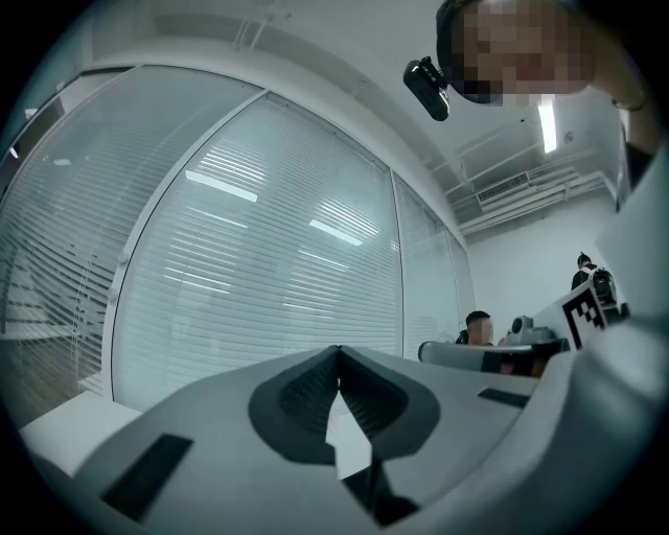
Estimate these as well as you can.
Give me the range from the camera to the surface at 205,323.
~33.0 cm
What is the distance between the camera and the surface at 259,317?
~41.9 cm
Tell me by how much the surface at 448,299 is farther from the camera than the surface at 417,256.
~22.6 cm
